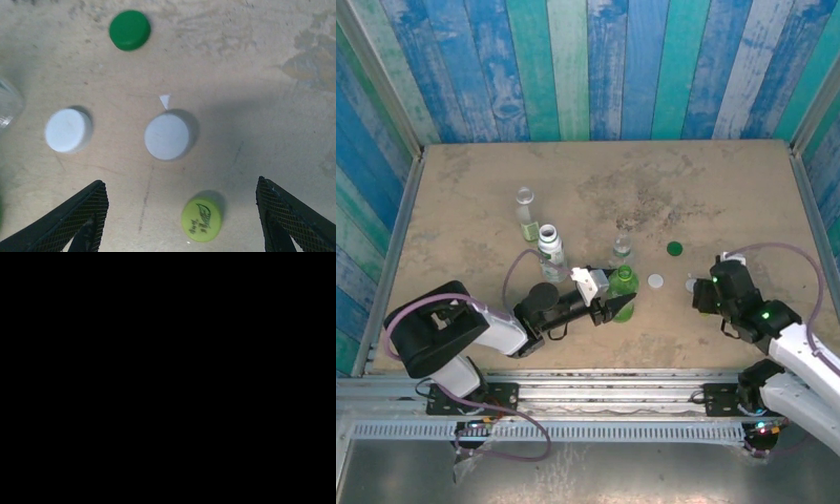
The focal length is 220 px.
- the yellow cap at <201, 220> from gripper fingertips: 3 in
